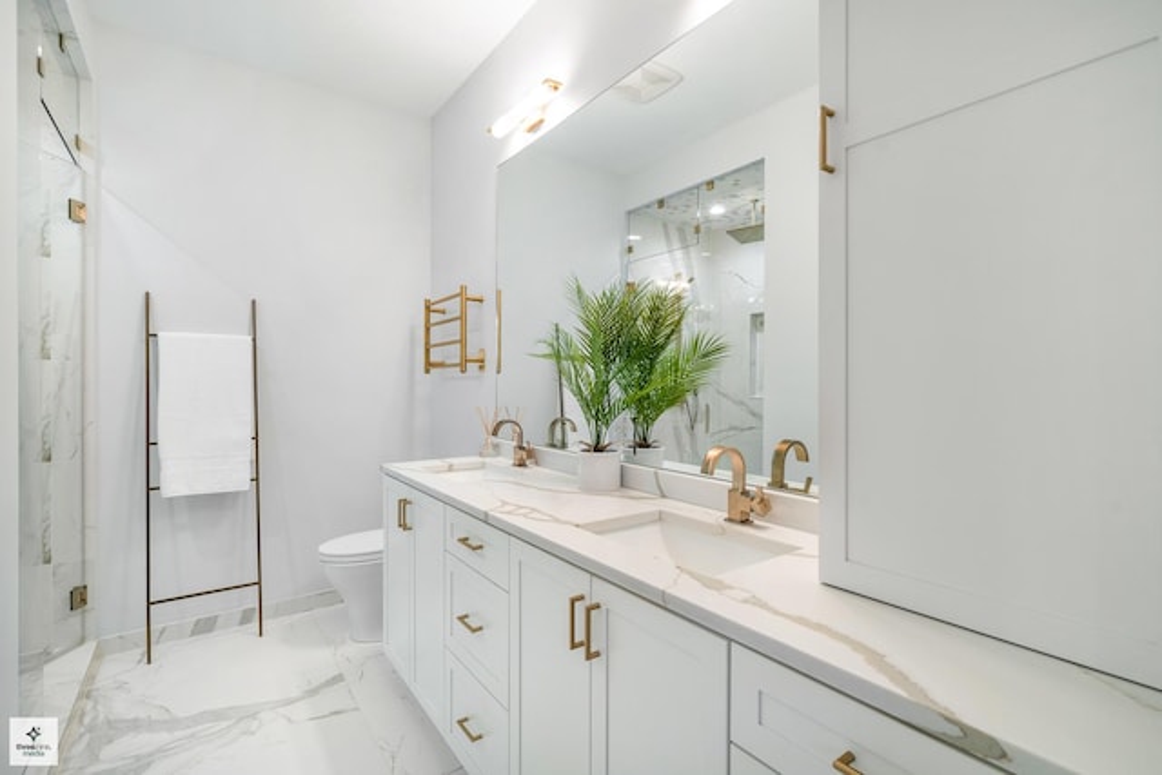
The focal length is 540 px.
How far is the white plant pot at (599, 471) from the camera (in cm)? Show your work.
Endpoints: (577, 471), (621, 471)
True size ≈ 13.8 cm
Apparent size = 621 - 577 = 44 px
Depth = focal length · true size / apparent size = 540 · 13.8 / 44 = 169.4 cm
